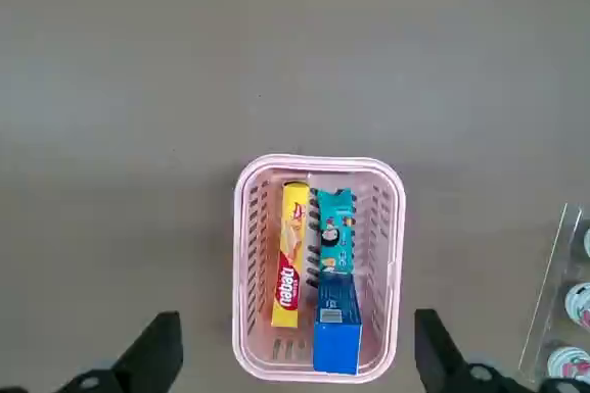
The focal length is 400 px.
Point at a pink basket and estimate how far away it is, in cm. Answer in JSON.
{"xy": [318, 268], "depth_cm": 62.5}
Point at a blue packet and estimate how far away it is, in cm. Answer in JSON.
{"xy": [337, 338], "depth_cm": 45.4}
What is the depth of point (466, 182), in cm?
61.2
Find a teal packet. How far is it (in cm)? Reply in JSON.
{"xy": [333, 233], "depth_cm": 58.1}
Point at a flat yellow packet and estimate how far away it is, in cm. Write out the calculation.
Pixel: (291, 268)
Opposite edges: (284, 327), (296, 183)
Size in pixels = √((296 - 284)² + (327 - 183)²) = 144 px
Real size ≈ 19.9 cm
Distance from the camera = focal length · real size / size in pixels = 400 · 19.9 / 144 = 55.3 cm
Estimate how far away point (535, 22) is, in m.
0.589
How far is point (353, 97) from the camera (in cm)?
59.9
